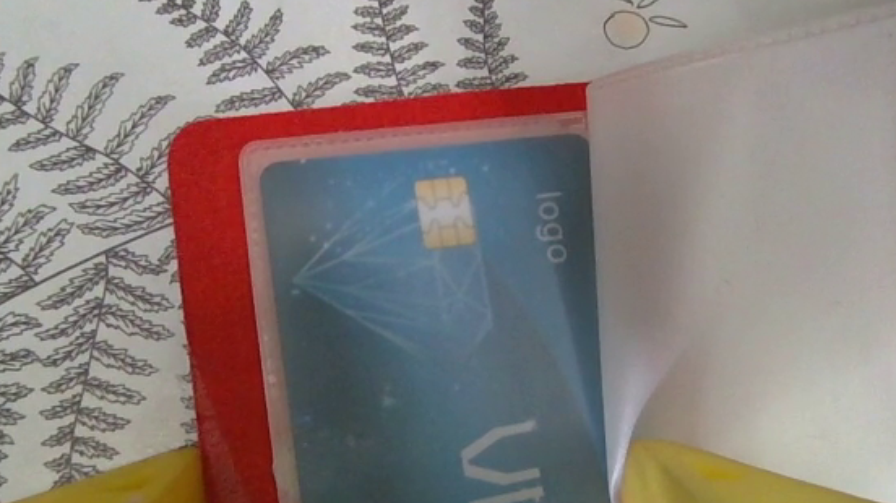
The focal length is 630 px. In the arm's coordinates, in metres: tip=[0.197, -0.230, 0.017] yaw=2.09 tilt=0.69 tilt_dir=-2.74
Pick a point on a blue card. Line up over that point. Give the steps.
Blue card: pixel (435, 391)
Going straight down, the gripper lands at: (421, 477)
Offset right in the image ~ 0.002 m
Offset up in the image ~ 0.013 m
Image right, in the arm's axes = (cos(yaw), sin(yaw)) = (cos(2.09), sin(2.09)) = (-0.496, 0.868)
Image up, in the arm's axes = (-sin(yaw), cos(yaw)) = (-0.868, -0.496)
Move = offset right * image right + offset up * image up = 0.002 * (-0.496, 0.868) + 0.013 * (-0.868, -0.496) = (-0.012, -0.005) m
New position = tip + move = (0.197, -0.230) + (-0.012, -0.005) = (0.185, -0.235) m
Length of the move = sqrt((-0.012)**2 + (-0.005)**2) = 0.013 m
Lined up before the move (within 0.02 m)? 0.013 < 0.02, so yes
